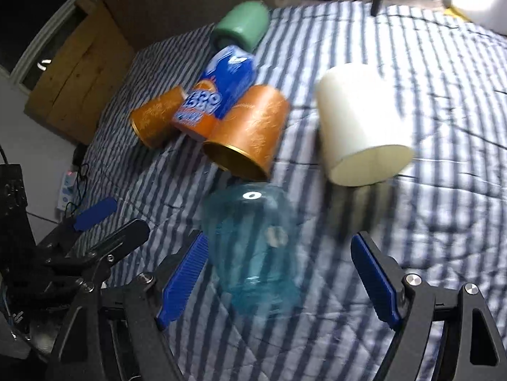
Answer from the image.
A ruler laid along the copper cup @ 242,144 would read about 103 mm.
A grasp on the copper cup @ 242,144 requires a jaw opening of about 59 mm.
